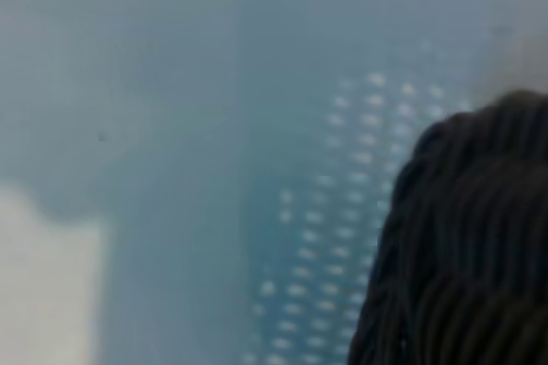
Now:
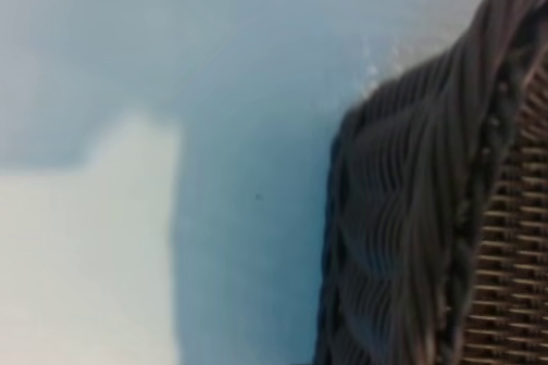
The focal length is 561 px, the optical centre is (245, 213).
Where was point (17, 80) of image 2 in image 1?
out of view
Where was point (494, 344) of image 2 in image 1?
out of view
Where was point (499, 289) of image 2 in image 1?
out of view
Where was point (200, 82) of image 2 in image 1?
out of view
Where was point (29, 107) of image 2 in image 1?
out of view
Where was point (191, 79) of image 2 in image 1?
out of view
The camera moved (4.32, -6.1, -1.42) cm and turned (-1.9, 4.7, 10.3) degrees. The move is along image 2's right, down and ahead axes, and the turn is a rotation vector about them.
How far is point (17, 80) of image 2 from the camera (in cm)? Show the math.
In image 1: out of view, so can't triangulate
Depth ~ 16.0 cm
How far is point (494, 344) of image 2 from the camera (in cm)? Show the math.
In image 1: out of view, so can't triangulate
Depth ~ 21.3 cm
